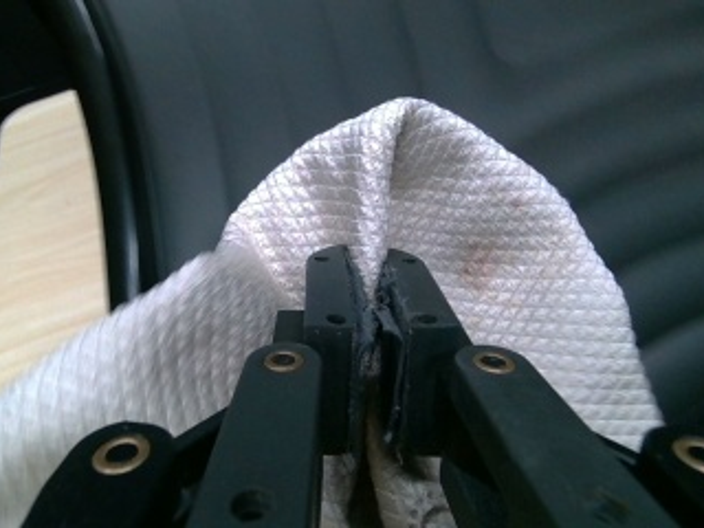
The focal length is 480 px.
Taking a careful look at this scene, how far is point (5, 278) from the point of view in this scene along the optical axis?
294 millimetres

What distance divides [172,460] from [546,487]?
1.68 inches

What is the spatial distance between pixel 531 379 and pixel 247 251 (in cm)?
8.4

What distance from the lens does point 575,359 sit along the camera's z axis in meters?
0.119

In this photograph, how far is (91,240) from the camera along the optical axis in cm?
30.1

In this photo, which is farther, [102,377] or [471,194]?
[471,194]

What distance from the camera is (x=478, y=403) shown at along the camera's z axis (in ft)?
0.213

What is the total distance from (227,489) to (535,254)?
10.6 centimetres

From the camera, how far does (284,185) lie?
0.132 meters

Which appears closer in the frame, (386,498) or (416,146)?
(386,498)

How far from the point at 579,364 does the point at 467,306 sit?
0.099ft

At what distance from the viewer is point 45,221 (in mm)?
315

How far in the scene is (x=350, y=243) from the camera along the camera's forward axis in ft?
0.402

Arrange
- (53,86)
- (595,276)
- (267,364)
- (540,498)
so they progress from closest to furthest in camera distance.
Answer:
1. (540,498)
2. (267,364)
3. (595,276)
4. (53,86)

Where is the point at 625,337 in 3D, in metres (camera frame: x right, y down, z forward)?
(0.066, 0.018, 0.119)

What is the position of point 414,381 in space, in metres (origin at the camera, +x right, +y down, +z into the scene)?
(0.010, 0.020, 0.082)

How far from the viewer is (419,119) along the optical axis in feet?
0.414
